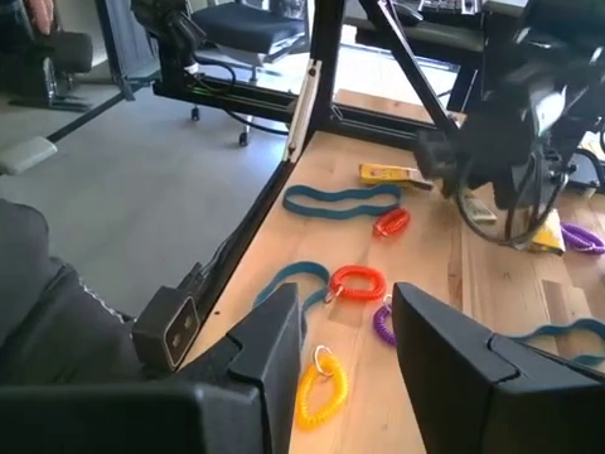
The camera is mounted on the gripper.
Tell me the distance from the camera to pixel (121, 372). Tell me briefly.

The distance from the camera to pixel (121, 372) is 51.2 centimetres.

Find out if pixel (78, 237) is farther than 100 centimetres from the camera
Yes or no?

yes

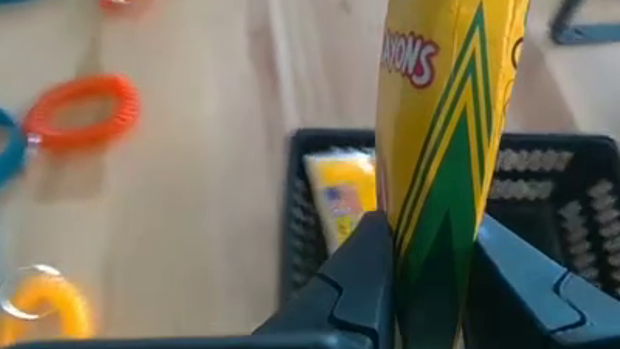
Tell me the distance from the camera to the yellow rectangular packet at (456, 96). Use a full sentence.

The distance from the camera to the yellow rectangular packet at (456, 96) is 7.5 centimetres.

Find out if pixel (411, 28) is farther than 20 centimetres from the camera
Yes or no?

no

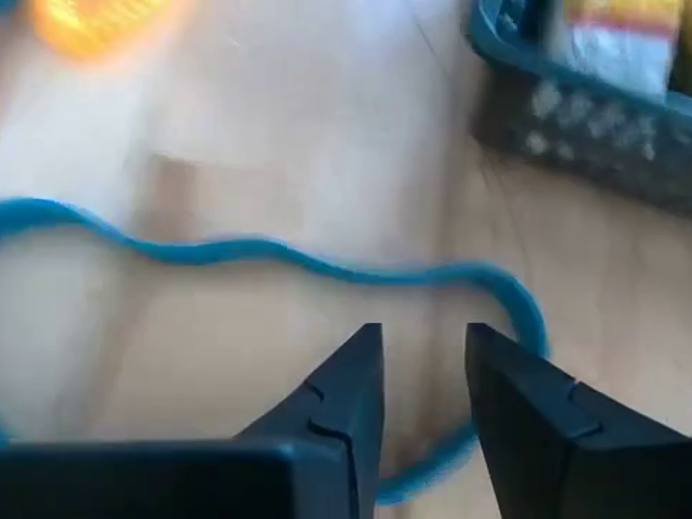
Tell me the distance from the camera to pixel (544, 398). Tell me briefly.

The distance from the camera to pixel (544, 398) is 6.6 centimetres.

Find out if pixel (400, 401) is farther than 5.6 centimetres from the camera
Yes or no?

yes

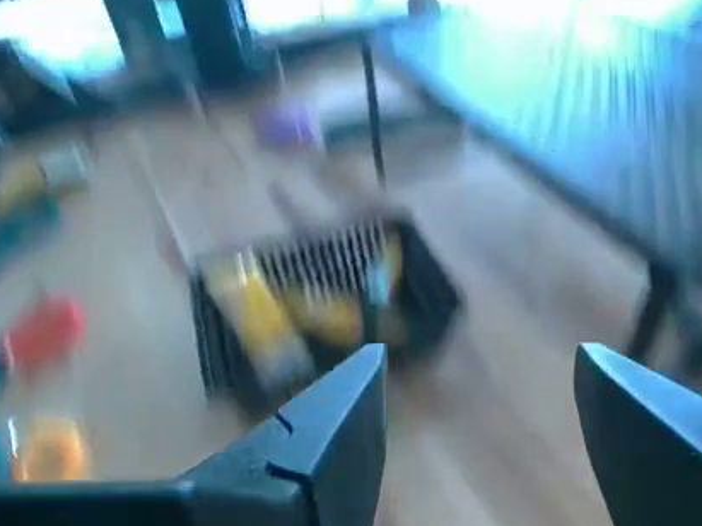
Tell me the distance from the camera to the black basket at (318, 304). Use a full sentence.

The distance from the camera to the black basket at (318, 304) is 37.9 centimetres.

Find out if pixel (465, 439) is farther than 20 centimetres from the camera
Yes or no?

yes

